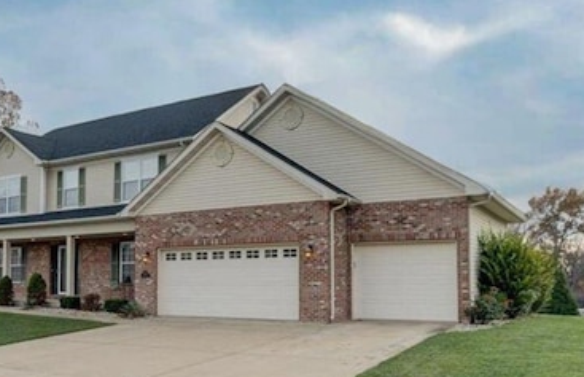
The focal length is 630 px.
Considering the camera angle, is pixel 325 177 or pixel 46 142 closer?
pixel 325 177

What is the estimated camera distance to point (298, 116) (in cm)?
1901

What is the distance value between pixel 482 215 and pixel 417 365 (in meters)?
9.41

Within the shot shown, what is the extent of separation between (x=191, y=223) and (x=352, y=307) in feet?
17.3

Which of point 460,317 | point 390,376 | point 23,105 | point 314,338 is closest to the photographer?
point 390,376

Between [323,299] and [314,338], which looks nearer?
[314,338]

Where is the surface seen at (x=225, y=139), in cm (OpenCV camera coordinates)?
(-195, -143, 1807)

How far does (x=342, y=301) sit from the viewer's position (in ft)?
55.0

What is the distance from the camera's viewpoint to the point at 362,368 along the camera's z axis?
9746 mm

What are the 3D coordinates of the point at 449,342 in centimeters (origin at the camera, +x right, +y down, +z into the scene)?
(293, 290, 1201)

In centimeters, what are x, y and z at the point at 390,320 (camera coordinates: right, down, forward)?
(257, 348, 1672)

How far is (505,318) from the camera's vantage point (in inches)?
656

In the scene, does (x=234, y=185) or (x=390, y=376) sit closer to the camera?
(x=390, y=376)

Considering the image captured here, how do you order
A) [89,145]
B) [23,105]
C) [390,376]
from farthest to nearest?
[23,105] → [89,145] → [390,376]

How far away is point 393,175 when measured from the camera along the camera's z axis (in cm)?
1718

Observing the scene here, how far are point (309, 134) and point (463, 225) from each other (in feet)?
17.1

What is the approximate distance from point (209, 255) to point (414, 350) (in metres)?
8.50

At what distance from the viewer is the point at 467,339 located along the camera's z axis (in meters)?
12.3

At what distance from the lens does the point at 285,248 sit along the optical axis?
17.2 meters

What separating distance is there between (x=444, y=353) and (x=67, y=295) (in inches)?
639

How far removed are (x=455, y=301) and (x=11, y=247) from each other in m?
18.8

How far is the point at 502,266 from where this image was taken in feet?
56.6

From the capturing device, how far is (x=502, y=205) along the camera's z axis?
18230 millimetres
